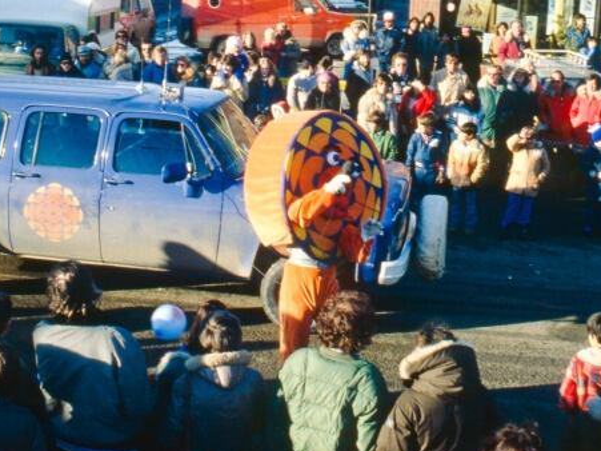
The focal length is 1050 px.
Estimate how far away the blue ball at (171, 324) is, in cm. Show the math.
Edges: (168, 303), (168, 341)
Actual span ≈ 22.7 cm
Apparent span = 341 − 303 = 38 px
Distance = focal length × actual span ÷ apparent span = 1050 × 22.7 ÷ 38 = 627.2 cm
